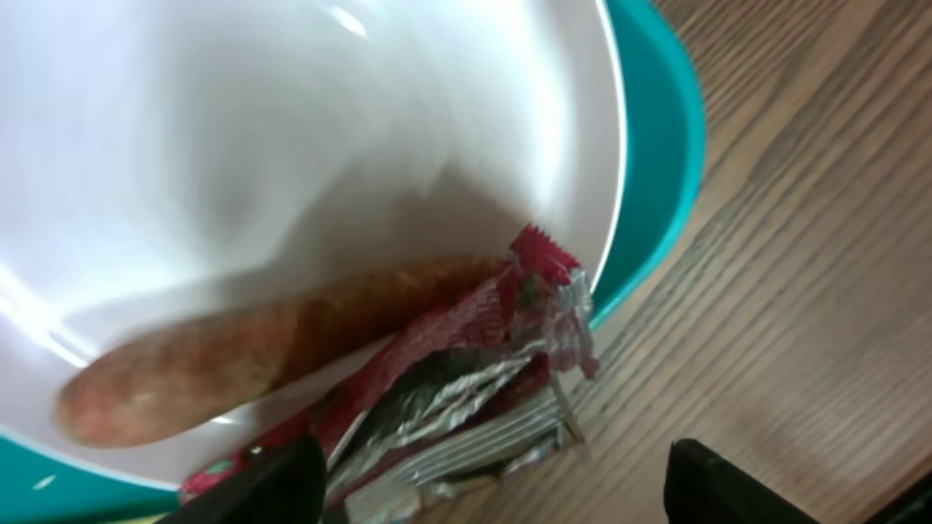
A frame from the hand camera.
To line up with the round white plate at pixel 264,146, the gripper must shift left.
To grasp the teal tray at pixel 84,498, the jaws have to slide left.
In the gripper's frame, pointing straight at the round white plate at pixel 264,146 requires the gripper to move up.
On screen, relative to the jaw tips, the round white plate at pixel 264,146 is higher.
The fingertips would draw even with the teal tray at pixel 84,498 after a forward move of 5cm.
